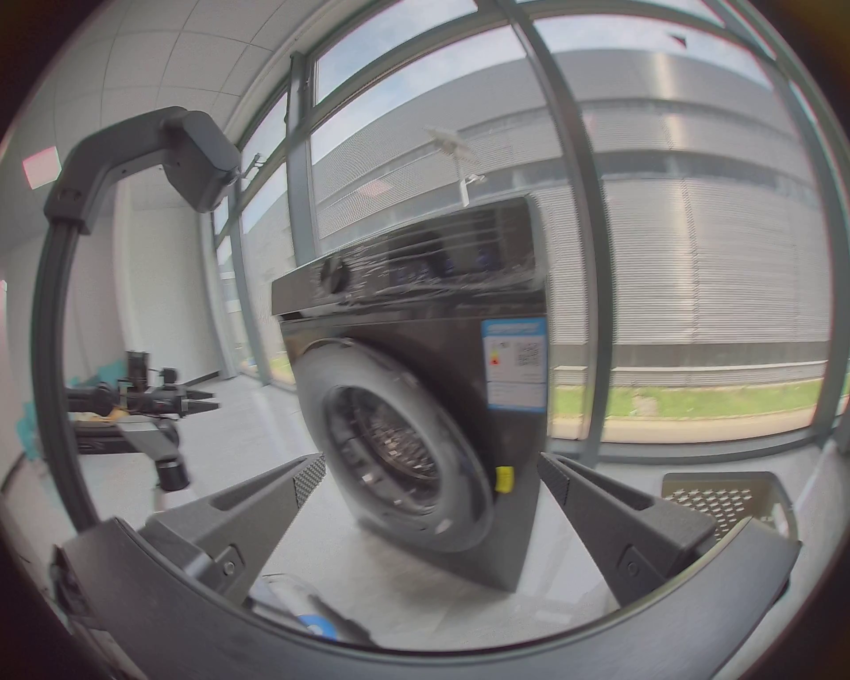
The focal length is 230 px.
Operator: width of the sticker located at (x=515, y=343)?
Robot: The sticker located at (x=515, y=343): about 0.068m.
Operator: Tell me how far into the scene the sticker located at (x=515, y=343) sits, measured from the camera.
Robot: Looks like 0.234m.
Operator: Roughly how far is the sticker located at (x=515, y=343) from the washing machine located at (x=414, y=331) in the actual scene?
Robot: ~0.125m
Operator: What distance separates the washing machine from the camera?
Robot: Close to 0.294m.
